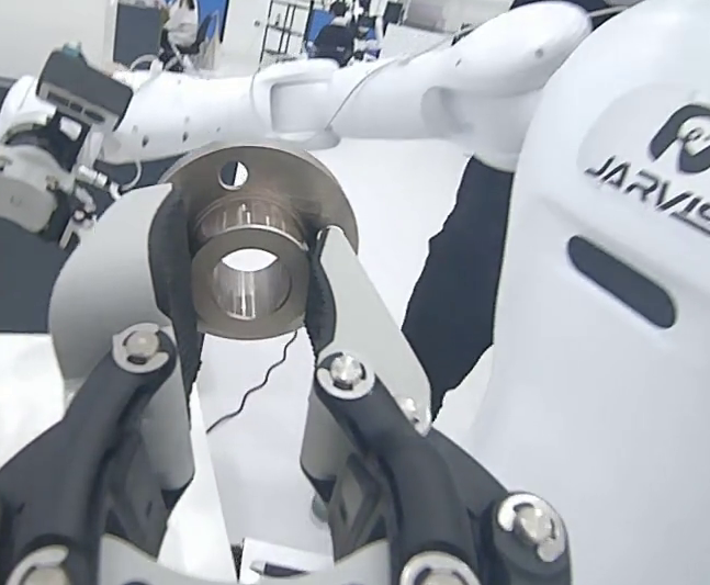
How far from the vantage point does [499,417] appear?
412 millimetres

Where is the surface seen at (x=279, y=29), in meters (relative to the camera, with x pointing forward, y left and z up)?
(5.412, 0.778, 2.845)

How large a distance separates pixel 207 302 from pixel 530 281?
26.8 centimetres

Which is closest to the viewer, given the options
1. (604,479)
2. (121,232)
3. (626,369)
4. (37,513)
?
(37,513)

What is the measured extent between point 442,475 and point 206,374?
1825 millimetres

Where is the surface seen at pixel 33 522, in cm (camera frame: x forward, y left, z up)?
(6.2, 4.1, -3.0)

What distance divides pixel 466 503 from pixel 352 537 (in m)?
0.018

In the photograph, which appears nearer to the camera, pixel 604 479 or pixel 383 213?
pixel 604 479

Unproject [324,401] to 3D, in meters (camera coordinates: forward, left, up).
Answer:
(0.088, 0.005, -0.018)

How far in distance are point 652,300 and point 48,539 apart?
28.5 cm

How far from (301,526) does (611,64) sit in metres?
1.383

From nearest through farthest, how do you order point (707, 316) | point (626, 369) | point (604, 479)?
point (707, 316) < point (626, 369) < point (604, 479)

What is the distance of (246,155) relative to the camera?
0.406 ft

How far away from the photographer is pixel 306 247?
129mm

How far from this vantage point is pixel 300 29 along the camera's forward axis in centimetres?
555.7

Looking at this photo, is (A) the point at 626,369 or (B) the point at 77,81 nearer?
(A) the point at 626,369

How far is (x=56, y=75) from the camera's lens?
336 millimetres

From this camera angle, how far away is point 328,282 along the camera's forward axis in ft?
0.363

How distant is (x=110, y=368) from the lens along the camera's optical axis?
0.267 feet

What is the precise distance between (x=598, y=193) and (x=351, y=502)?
0.823 feet

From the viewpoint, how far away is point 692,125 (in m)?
0.259

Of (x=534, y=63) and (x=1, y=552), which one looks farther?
(x=534, y=63)

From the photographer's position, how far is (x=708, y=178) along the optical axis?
9.81 inches
